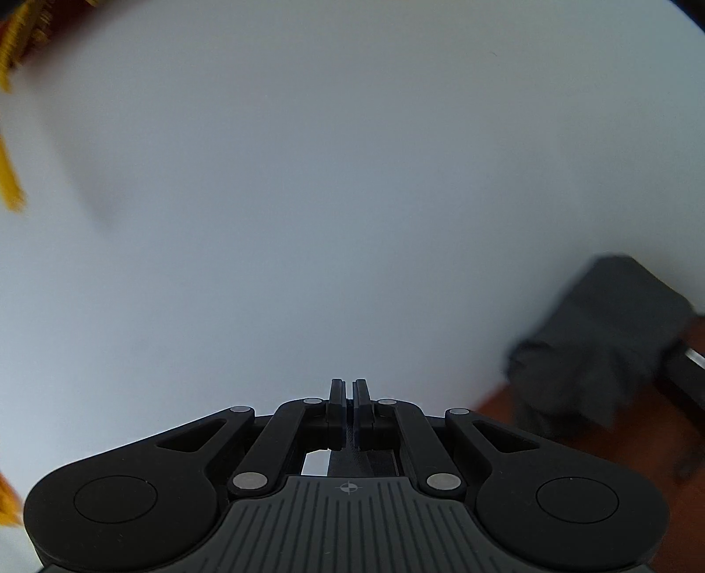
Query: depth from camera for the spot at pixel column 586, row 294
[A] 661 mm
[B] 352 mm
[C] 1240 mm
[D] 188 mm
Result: B
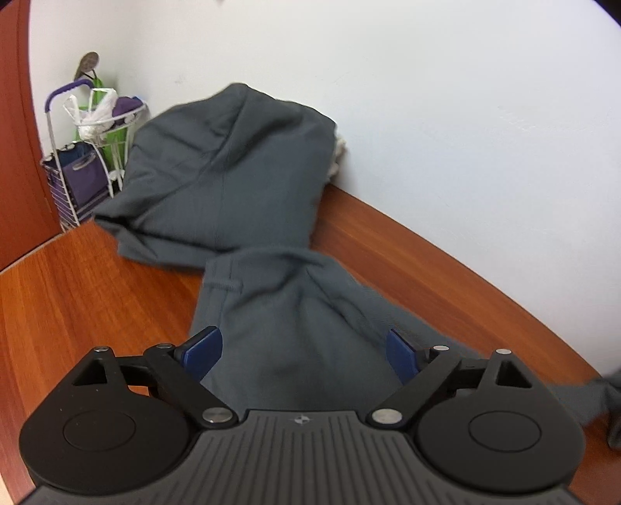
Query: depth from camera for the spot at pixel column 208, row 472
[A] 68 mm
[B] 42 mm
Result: B
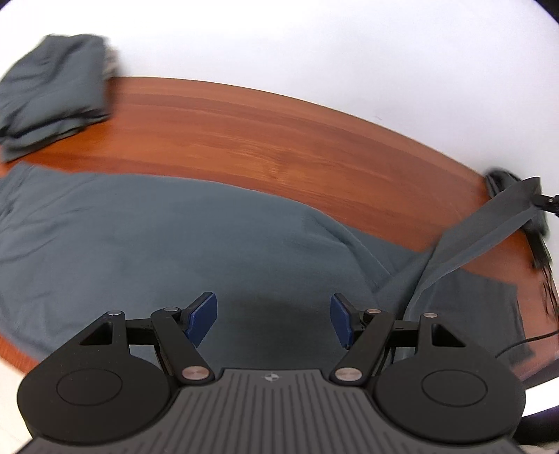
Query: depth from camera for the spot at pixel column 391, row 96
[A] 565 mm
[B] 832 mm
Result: A
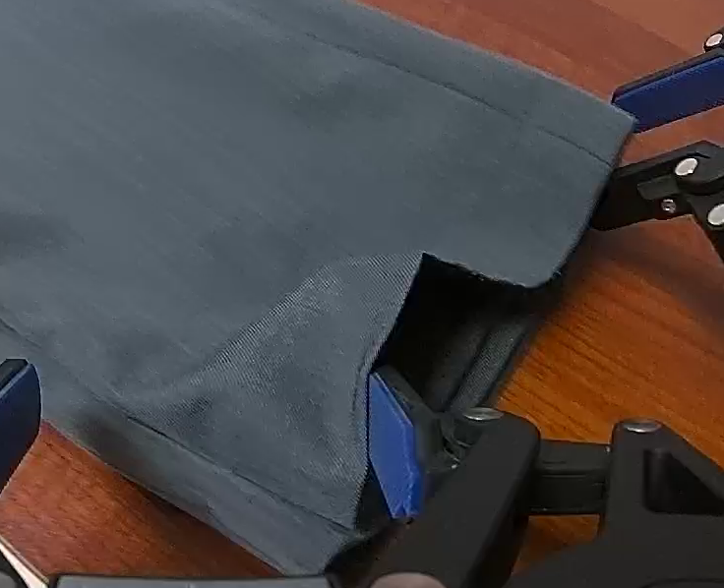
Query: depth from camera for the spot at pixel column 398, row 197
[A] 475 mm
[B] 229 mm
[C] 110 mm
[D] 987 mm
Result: B
